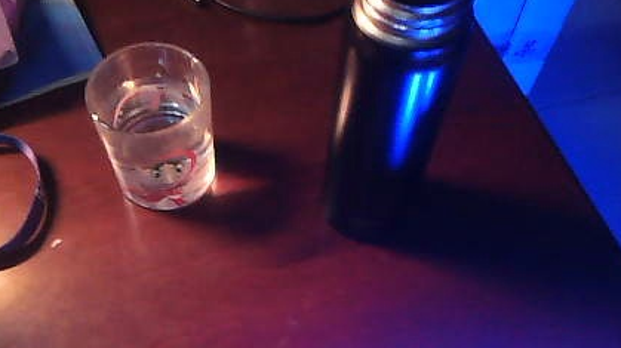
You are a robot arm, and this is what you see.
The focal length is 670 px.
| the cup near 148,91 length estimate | 116mm |
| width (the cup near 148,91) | 74mm |
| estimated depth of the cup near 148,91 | 453mm |
